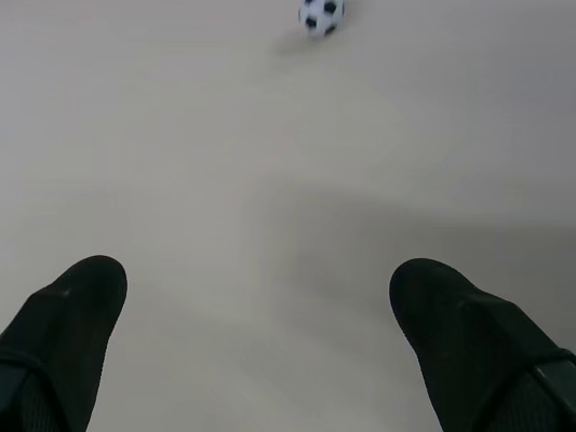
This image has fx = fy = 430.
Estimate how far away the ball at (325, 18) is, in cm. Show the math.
Actual size ~ 2.6 cm
Endpoints: (299, 18), (343, 18)
Size in pixels = 343 - 299 = 44 px
Distance = focal length * actual size / size in pixels = 430 * 2.6 / 44 = 25.4 cm
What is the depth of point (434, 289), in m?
0.087
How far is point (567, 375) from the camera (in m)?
0.060
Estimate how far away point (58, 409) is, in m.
0.066
